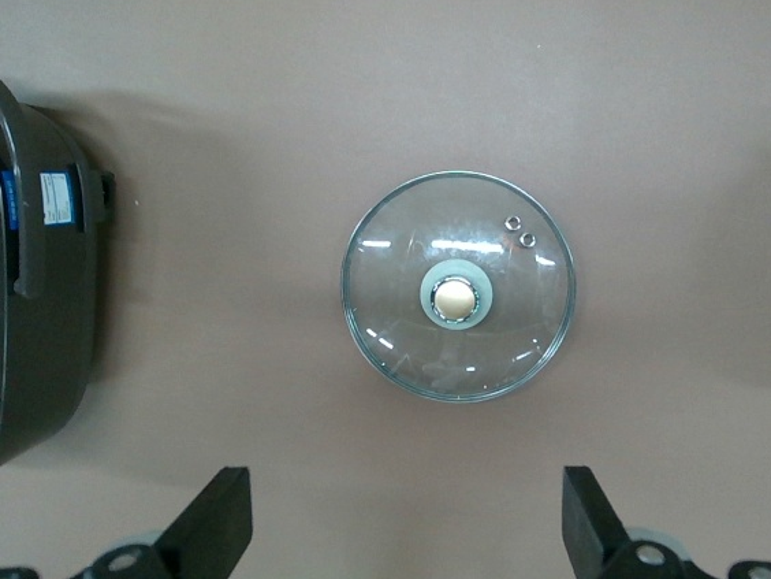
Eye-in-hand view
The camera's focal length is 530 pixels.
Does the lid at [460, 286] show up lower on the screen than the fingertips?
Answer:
no
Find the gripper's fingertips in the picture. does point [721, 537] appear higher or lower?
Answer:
lower
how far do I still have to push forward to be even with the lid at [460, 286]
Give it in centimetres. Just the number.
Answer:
37.8
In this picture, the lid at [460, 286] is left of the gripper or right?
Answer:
right
